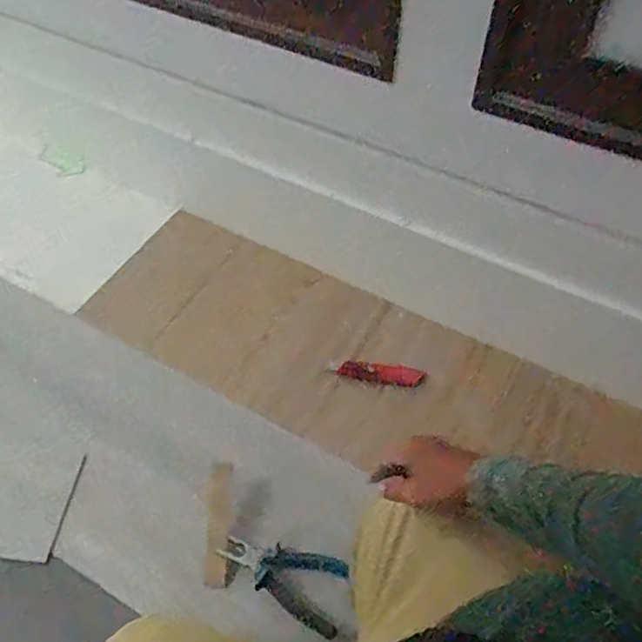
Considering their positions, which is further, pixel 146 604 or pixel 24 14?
pixel 24 14

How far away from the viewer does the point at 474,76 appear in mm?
685

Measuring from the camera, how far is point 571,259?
31.43 inches

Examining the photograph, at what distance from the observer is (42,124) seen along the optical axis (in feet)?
4.132

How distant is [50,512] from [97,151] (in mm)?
740

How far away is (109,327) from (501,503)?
723mm

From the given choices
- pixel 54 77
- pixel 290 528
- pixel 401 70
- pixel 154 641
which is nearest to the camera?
pixel 154 641

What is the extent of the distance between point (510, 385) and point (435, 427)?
0.127 metres

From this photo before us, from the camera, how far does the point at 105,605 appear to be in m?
0.784

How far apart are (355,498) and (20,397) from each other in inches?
21.77

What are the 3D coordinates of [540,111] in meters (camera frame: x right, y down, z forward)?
(0.239, -0.228, 0.671)

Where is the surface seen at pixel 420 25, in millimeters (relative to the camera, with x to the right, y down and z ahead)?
(108, -320, 667)

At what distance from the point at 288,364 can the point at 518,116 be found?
0.496m

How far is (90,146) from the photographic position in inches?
49.55

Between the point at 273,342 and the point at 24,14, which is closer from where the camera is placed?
the point at 273,342

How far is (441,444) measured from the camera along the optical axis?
2.019ft

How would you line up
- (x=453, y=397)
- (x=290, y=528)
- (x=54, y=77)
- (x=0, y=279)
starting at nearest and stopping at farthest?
(x=290, y=528), (x=453, y=397), (x=0, y=279), (x=54, y=77)

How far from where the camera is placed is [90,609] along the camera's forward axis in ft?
2.567

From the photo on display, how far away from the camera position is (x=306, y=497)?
83.4 centimetres

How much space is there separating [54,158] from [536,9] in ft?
3.363

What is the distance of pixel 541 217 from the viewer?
0.778 m

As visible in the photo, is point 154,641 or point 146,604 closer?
point 154,641

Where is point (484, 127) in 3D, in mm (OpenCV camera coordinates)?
(194, -229, 729)
